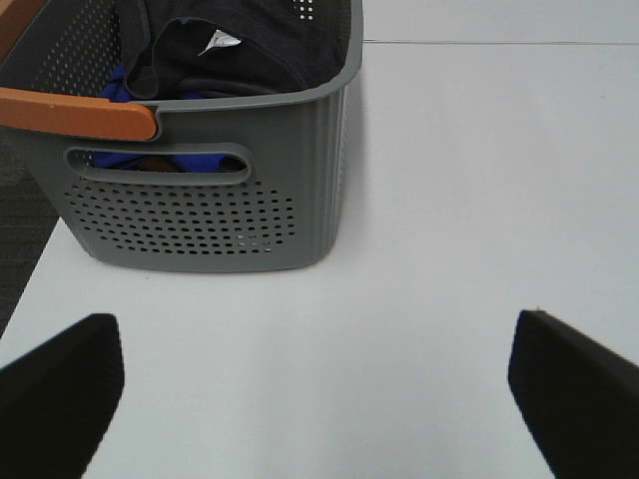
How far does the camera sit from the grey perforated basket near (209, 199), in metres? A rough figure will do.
0.35
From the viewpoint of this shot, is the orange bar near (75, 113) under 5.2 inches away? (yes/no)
no
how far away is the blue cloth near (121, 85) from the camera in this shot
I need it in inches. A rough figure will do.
20
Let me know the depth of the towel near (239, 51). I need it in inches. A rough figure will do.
18
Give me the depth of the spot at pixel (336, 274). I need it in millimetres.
432
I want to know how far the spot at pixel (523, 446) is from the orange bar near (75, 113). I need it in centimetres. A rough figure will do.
36
